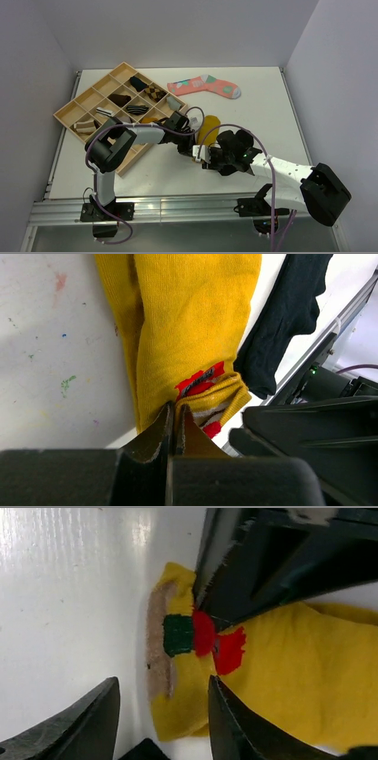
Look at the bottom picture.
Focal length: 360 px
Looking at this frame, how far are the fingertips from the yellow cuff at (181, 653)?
Approx. 1.7 cm.
